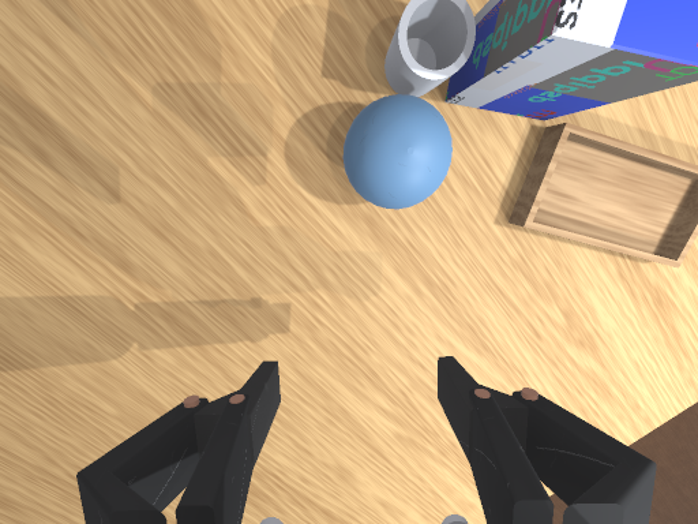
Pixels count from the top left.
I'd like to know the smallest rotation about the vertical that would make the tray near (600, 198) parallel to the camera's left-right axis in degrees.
14°
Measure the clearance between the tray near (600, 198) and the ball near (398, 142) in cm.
7 cm
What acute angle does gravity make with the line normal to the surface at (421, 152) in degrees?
11°
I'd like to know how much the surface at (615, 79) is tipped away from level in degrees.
90°
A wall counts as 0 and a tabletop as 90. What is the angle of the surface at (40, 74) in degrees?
90°
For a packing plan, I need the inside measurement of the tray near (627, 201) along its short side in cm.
5 cm
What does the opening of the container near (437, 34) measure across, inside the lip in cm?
3 cm
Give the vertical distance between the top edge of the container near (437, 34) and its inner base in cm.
4 cm
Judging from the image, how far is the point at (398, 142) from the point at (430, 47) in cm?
8 cm
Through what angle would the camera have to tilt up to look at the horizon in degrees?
73°
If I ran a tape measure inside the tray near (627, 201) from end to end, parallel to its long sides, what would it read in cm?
11 cm
